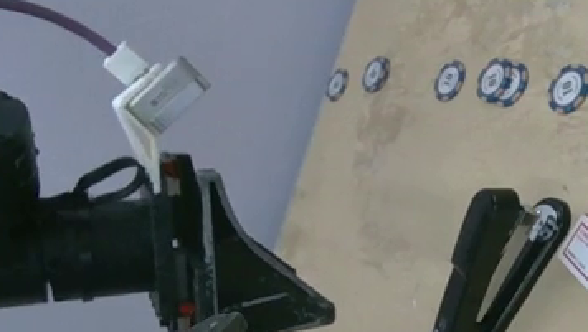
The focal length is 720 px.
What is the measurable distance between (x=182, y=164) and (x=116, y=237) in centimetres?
6.6

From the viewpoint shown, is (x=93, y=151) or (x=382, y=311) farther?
(x=93, y=151)

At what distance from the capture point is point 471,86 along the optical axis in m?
0.634

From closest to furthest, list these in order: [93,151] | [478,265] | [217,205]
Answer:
[217,205], [478,265], [93,151]

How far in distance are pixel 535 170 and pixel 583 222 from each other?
0.085 m

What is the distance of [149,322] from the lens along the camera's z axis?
88.7 centimetres

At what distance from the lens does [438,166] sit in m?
0.643

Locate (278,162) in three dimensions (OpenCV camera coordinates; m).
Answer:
(-0.015, -0.003, 0.930)

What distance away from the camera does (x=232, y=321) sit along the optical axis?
0.142 metres

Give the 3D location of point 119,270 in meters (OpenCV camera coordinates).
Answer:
(-0.094, 0.059, 0.425)

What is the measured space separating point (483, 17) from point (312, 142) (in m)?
0.290

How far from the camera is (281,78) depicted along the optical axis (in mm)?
921

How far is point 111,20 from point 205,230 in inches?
19.48

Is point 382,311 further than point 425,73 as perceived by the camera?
No

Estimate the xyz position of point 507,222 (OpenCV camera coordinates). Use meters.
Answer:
(0.146, 0.038, 0.474)

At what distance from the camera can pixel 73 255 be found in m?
0.420

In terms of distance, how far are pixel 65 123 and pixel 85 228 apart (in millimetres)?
433

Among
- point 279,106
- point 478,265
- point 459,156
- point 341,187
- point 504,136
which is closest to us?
point 478,265

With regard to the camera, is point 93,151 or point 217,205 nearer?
point 217,205

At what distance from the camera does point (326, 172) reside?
2.690ft

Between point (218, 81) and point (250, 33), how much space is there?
69 mm

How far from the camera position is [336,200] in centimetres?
78.6

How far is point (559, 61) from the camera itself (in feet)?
1.788
